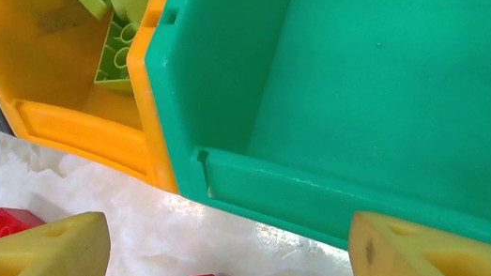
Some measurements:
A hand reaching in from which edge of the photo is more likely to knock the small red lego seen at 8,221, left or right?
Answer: Left.
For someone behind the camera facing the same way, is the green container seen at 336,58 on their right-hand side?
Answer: Yes.
